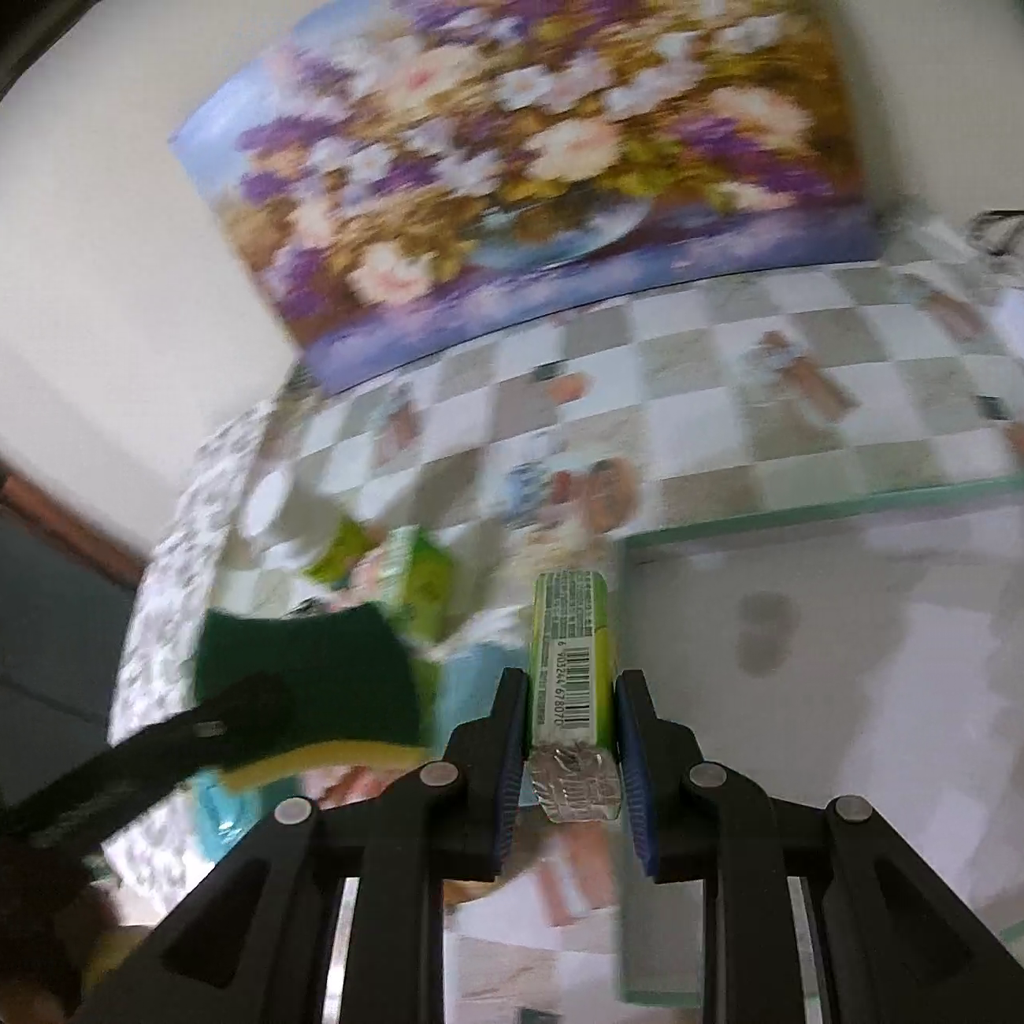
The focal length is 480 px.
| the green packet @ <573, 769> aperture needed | 0.019 m |
